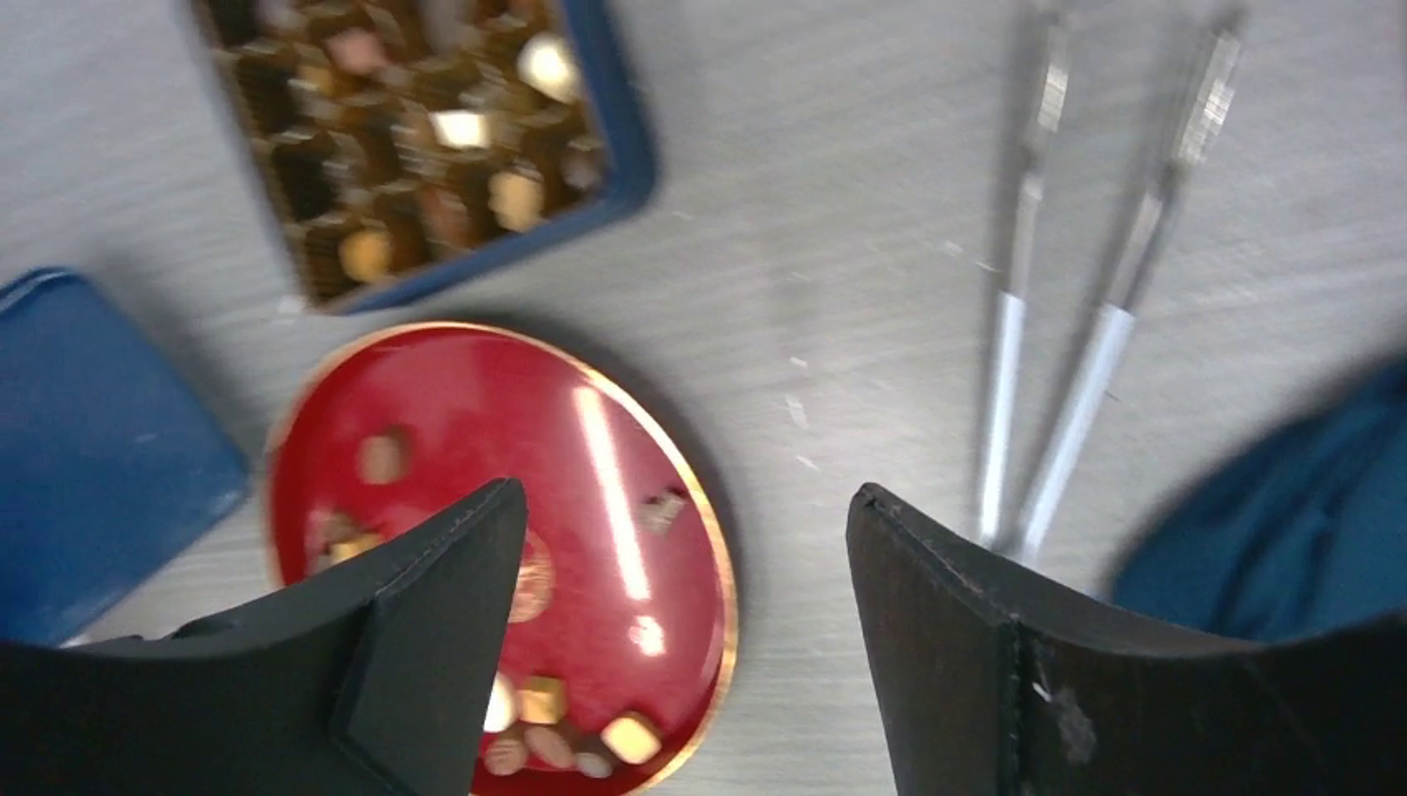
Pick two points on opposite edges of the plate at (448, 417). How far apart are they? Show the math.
Actual size: about 29.7 cm
Edge pixels: (332, 354), (696, 750)
Size in pixels = sqrt((696 - 332)^2 + (750 - 354)^2) = 538 px
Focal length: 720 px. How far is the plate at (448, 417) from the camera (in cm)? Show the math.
Depth = focal length * actual size / size in pixels = 720 * 29.7 / 538 = 39.7 cm
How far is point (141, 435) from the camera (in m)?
0.430
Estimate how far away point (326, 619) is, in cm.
7.6
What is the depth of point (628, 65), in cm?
34.1
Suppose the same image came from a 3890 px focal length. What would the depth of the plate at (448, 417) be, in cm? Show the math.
Depth = focal length * actual size / size in pixels = 3890 * 29.7 / 538 = 214.7 cm
